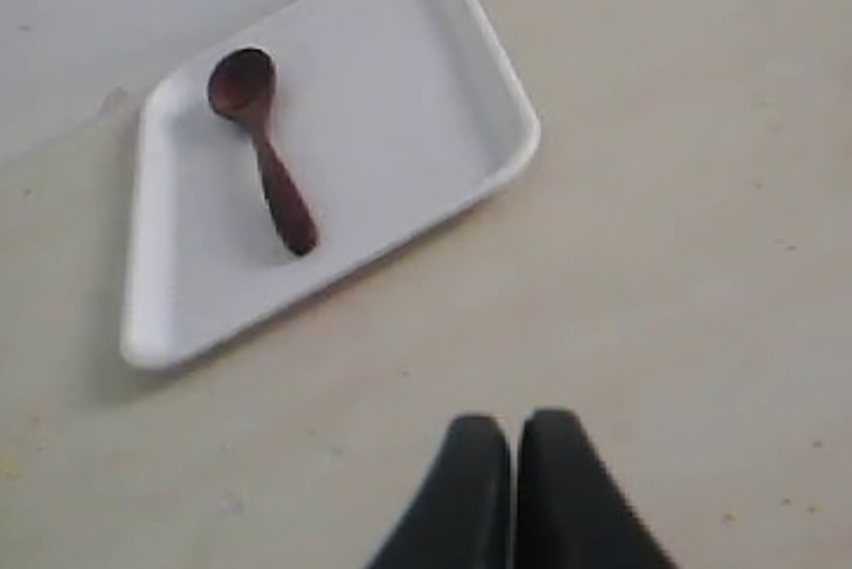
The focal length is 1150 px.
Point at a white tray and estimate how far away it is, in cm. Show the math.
Pixel: (408, 120)
Opposite edges: (131, 243), (496, 41)
Apparent span = sqrt((496 - 131)^2 + (243 - 41)^2) = 417 px
Real span ≈ 19.5 cm
Depth = focal length * real span / apparent span = 1150 * 19.5 / 417 = 53.8 cm
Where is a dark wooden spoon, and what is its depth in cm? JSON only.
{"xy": [239, 85], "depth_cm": 60.5}
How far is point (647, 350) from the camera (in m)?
0.365
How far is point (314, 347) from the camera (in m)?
0.440
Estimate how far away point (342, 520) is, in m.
0.370
